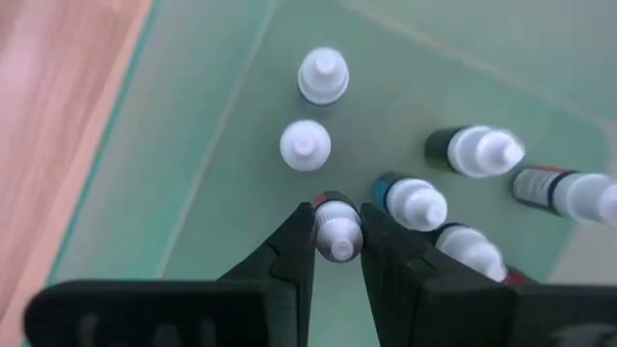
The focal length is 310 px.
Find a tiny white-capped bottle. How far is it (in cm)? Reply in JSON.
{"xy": [575, 194], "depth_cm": 11.1}
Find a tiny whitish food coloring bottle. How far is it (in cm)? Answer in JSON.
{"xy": [478, 150], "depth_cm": 10.4}
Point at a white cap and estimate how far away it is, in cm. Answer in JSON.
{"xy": [305, 139], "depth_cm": 10.1}
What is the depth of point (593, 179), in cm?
10.8
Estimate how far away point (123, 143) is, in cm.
14.4
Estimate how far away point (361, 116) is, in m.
0.141
